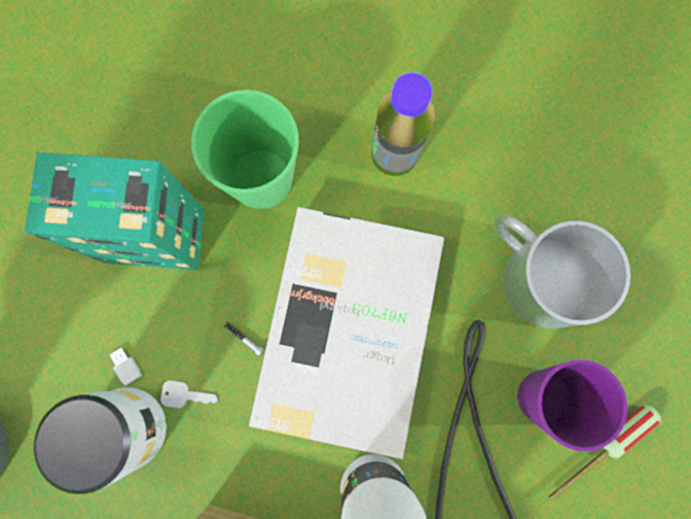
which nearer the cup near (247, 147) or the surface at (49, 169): The surface at (49, 169).
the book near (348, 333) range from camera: 573 mm.
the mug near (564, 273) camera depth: 613 mm.
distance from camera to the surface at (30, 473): 584 mm.
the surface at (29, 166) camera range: 626 mm.
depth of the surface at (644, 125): 640 mm.
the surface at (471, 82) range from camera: 645 mm.
